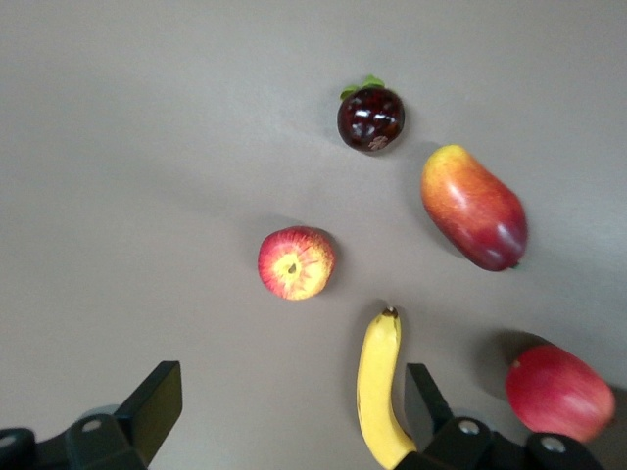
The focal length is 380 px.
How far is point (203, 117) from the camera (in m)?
0.417
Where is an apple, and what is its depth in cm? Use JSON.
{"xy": [295, 263], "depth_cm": 35.2}
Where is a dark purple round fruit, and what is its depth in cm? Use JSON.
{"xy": [370, 118], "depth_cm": 33.0}
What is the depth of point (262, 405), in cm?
45.6
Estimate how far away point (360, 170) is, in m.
0.388
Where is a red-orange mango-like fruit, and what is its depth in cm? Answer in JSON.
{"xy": [474, 206], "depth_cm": 31.6}
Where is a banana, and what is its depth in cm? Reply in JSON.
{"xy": [381, 391], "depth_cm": 38.3}
